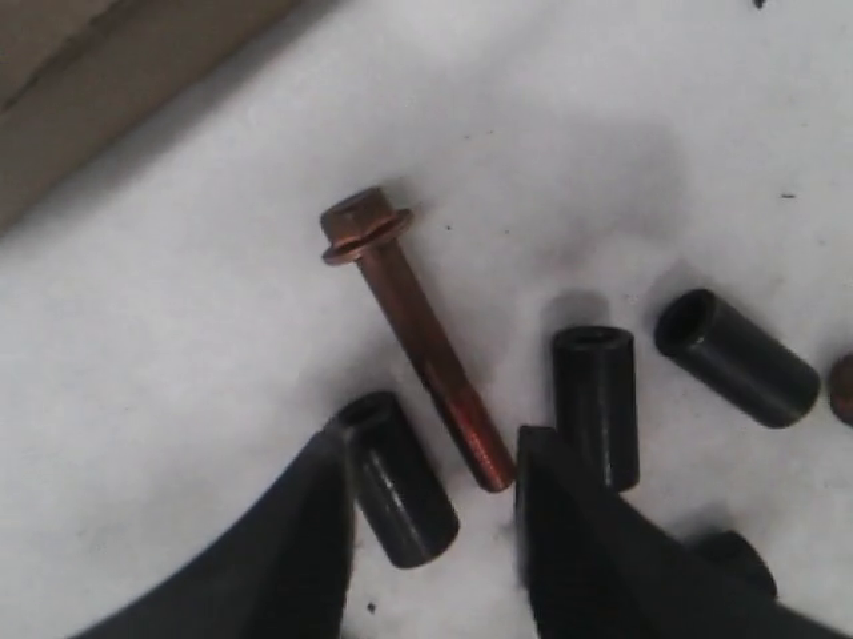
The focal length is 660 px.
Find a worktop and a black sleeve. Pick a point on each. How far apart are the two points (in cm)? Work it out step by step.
Worktop: pixel (175, 401), depth ≈ 13.7 cm
Black sleeve: pixel (396, 491), depth ≈ 13.6 cm
Difference in the image plane ≈ 5.0 cm
Depth difference = 13.7 - 13.6 = 0.1 cm
Distance = √(difference in the image plane² + depth difference²) = √(5.0² + 0.1²) = 5.0 cm
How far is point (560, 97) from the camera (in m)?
0.141
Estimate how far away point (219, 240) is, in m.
0.133
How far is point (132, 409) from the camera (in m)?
0.136
